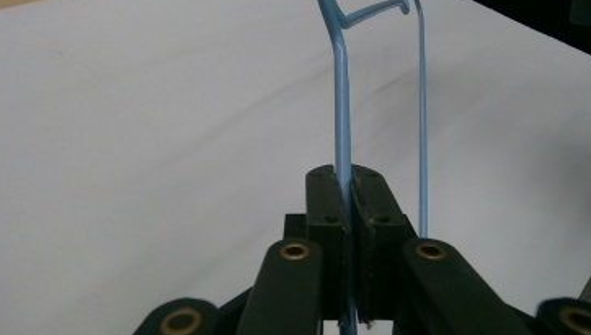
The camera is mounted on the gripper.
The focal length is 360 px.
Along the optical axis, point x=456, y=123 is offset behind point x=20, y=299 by 112 millimetres.
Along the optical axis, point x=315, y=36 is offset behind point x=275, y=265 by 296 millimetres.
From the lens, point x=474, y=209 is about 242 millimetres away.
